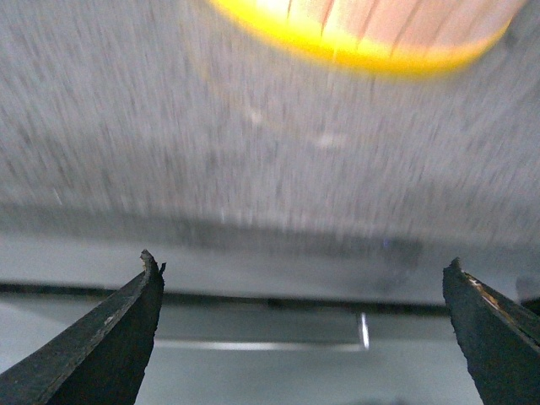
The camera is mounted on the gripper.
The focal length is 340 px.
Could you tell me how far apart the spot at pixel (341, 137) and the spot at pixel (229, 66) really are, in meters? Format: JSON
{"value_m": 0.079}
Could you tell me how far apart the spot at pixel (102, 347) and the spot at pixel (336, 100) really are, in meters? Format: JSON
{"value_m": 0.165}
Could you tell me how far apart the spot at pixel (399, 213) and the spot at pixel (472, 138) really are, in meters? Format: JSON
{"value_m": 0.071}
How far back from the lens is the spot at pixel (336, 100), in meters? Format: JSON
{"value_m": 0.188}
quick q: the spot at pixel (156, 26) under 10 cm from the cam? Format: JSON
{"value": false}
